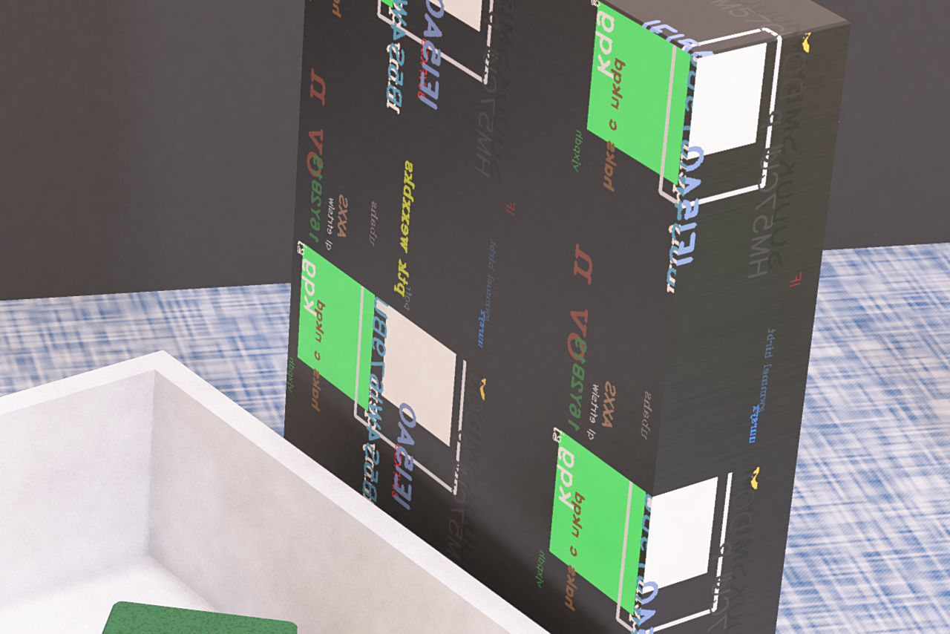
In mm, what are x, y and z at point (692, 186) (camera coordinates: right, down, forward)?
(59, -36, 988)

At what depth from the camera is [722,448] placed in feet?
3.413

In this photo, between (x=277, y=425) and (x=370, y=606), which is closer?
(x=370, y=606)

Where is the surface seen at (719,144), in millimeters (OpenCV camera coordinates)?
(67, -47, 987)

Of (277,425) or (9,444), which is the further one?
(277,425)

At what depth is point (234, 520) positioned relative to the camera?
1185 mm

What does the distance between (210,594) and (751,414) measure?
24.6 centimetres

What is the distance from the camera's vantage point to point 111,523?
1.219m

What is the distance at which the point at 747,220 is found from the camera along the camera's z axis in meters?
1.007

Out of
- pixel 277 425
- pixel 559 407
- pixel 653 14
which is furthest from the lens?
pixel 277 425

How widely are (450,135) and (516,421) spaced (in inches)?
3.44

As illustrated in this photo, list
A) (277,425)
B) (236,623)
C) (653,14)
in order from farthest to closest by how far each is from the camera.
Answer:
(277,425) → (236,623) → (653,14)

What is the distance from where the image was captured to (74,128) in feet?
4.510

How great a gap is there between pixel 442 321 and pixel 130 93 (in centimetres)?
30.9

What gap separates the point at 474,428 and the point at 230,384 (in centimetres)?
26.9

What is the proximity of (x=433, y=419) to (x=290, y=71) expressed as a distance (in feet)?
0.989

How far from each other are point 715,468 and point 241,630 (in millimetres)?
173

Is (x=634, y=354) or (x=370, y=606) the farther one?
(x=370, y=606)

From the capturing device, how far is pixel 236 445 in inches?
46.17

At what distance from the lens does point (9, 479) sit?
3.880 ft

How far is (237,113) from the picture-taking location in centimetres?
138.9

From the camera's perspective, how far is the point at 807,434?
1.349m

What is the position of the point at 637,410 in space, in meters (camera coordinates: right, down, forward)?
(0.046, 0.027, 1.028)
